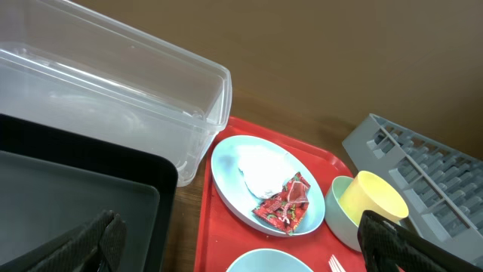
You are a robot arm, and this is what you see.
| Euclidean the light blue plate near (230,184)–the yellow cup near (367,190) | 183 mm |
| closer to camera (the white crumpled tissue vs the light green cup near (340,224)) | the light green cup |
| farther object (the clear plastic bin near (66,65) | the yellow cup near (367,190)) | the clear plastic bin |
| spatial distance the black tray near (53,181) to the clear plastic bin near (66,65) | 232 mm |
